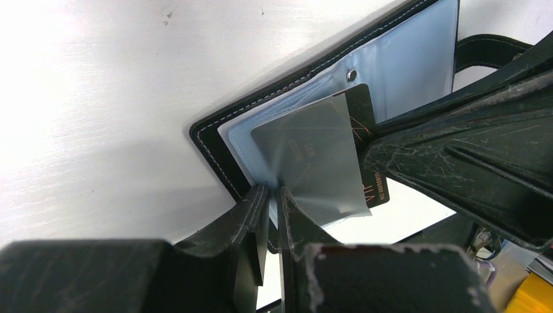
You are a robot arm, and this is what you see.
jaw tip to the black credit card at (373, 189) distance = 61 mm.
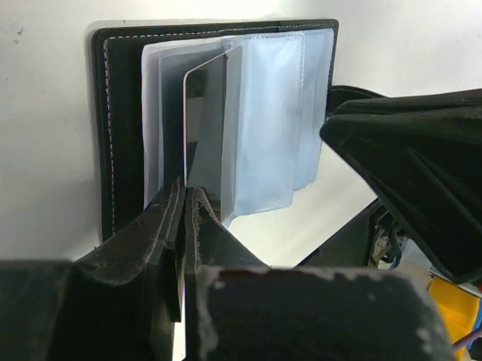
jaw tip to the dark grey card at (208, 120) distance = 37 mm.
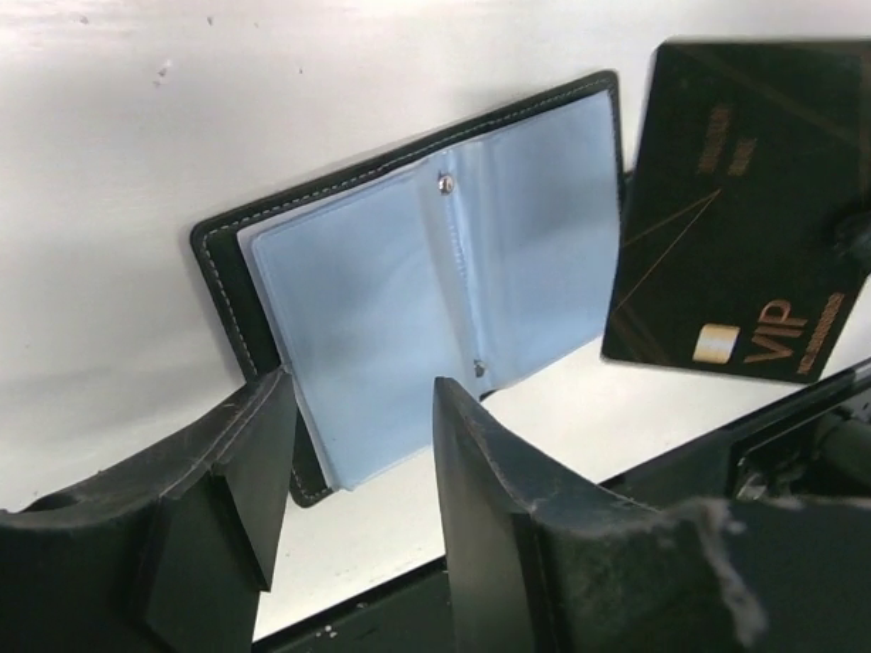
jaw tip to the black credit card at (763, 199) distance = 97 mm.
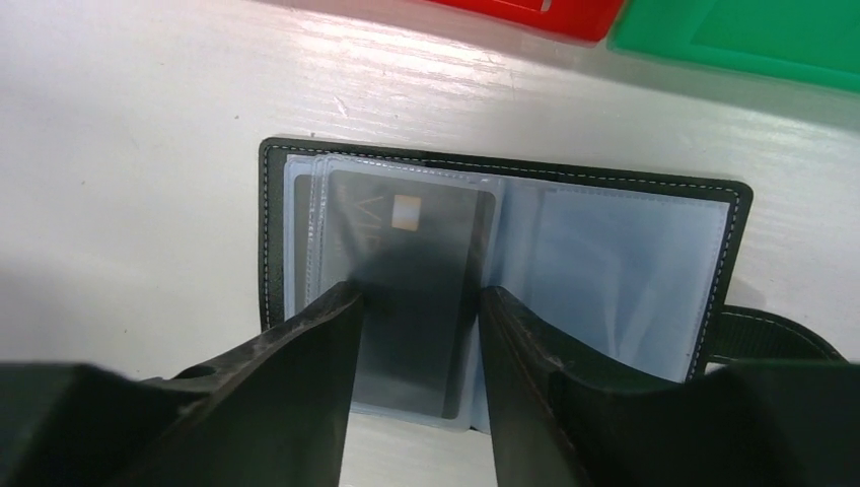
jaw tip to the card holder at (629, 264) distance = 70 mm.
